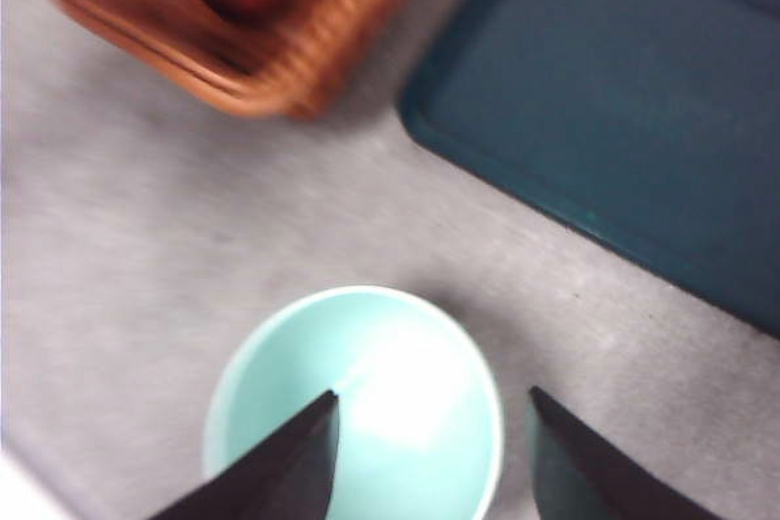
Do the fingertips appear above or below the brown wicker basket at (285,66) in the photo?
Below.

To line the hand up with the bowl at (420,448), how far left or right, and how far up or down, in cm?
Left: 0.5cm and down: 10.8cm.

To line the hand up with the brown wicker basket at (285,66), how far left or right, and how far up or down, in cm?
Left: 6.9cm and up: 5.9cm.

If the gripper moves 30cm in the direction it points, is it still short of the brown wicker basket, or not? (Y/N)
N.

